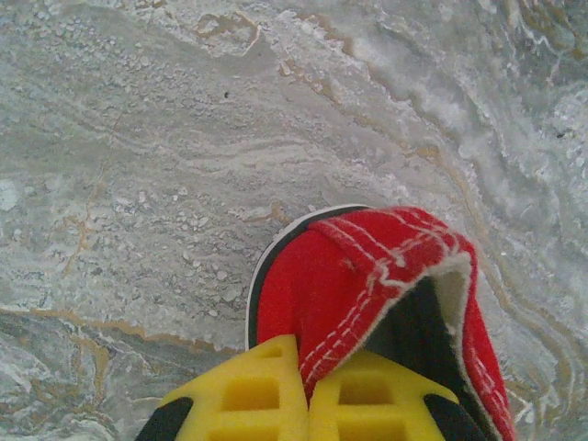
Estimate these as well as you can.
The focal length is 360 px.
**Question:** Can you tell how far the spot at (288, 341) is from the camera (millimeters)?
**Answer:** 86mm

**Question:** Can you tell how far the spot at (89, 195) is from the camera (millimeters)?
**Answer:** 121mm

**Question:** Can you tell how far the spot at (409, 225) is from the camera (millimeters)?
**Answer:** 75mm

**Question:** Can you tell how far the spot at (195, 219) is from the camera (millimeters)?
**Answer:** 126mm

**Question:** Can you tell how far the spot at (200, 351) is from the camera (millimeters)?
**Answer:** 125mm

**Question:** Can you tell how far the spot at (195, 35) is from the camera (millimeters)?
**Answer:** 128mm

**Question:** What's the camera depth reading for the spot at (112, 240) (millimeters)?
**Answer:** 122mm

